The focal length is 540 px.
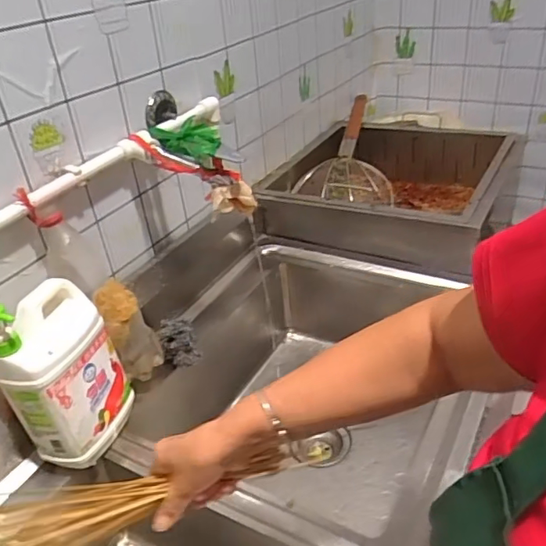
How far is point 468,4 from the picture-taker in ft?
5.069

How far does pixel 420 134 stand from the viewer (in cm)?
143.2

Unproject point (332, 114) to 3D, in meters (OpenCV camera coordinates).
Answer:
(0.169, -0.450, 1.555)

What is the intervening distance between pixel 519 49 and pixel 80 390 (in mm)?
1492

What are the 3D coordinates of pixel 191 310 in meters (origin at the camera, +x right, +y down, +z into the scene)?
(-0.155, 0.071, 1.028)

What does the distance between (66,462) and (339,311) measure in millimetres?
623

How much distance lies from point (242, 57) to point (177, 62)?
219 millimetres

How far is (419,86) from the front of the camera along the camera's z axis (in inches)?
68.06

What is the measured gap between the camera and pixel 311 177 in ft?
4.252

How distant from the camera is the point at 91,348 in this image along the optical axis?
0.720 metres

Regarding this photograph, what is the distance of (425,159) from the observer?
146.8cm

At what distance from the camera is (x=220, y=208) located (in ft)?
2.616

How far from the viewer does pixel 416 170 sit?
148.8cm

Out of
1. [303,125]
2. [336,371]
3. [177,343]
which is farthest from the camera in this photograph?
[303,125]

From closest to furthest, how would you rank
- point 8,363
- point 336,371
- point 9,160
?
point 336,371 → point 8,363 → point 9,160

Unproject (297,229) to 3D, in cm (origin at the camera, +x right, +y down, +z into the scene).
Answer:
(5.5, -9.5, 119.9)

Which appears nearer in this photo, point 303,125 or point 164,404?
point 164,404

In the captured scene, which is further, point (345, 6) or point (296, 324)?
point (345, 6)

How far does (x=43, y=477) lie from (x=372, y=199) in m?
0.856

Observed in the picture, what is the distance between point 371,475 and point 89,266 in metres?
0.593

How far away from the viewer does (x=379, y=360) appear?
45.4 centimetres

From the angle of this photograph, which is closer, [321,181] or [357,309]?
[357,309]

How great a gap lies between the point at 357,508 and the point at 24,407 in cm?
53.8
